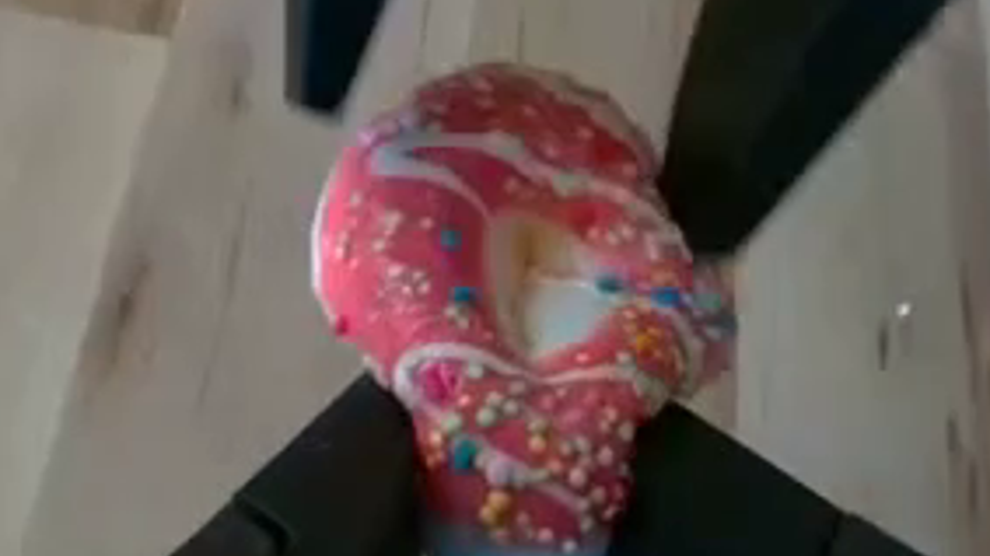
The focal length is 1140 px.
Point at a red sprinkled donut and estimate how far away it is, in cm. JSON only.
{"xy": [515, 330], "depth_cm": 8.7}
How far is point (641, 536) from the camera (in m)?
0.084
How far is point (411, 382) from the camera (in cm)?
8.5
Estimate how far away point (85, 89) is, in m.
0.160
